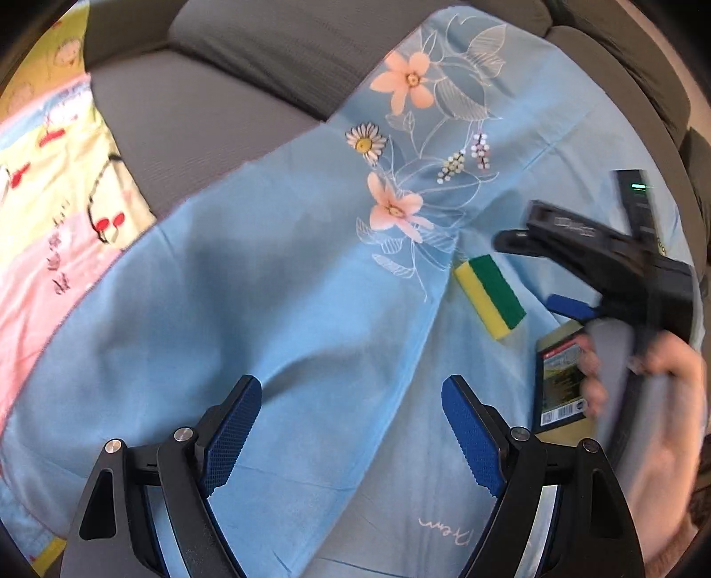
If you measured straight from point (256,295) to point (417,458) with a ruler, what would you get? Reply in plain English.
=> From point (256,295) to point (417,458) it is 15.9 cm.
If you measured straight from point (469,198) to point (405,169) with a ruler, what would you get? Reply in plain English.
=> From point (469,198) to point (405,169) it is 9.7 cm.
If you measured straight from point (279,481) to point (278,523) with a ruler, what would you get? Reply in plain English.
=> From point (279,481) to point (278,523) it is 2.7 cm.
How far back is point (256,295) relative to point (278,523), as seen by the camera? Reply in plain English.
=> The additional distance from the camera to point (256,295), beyond point (278,523), is 6.4 cm.
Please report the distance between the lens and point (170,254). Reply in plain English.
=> Along the camera's viewing axis, point (170,254) is 14.2 cm out.
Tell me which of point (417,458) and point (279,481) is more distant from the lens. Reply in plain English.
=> Out of point (417,458) and point (279,481), the one further from the camera is point (417,458).
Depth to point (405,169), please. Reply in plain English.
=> Looking through the camera, point (405,169) is about 33.6 cm away.
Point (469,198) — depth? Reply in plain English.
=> The scene depth at point (469,198) is 33.3 cm.
